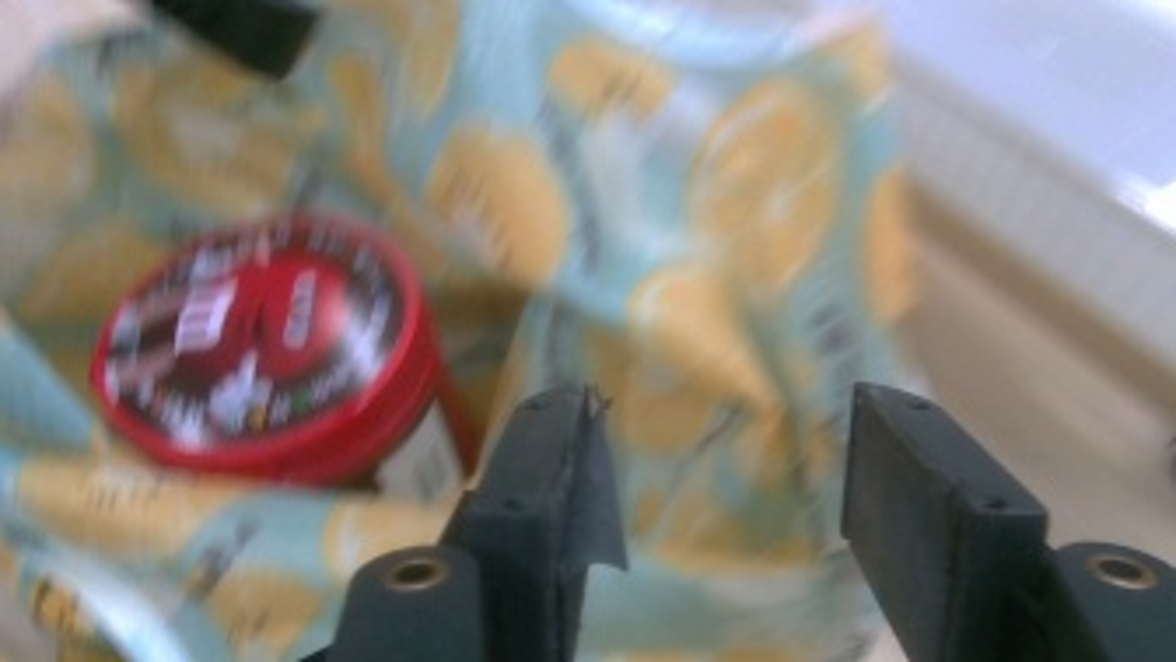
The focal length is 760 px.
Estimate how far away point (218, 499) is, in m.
0.141
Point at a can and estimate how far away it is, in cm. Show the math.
Pixel: (260, 369)
Endpoints: (106, 325), (440, 365)
Size in the image = √((440 - 106)² + (365 - 325)²) = 336 px
Real size ≈ 6.6 cm
Depth = focal length · real size / size in the image = 760 · 6.6 / 336 = 14.9 cm
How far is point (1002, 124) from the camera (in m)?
0.201
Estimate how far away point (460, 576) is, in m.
0.065
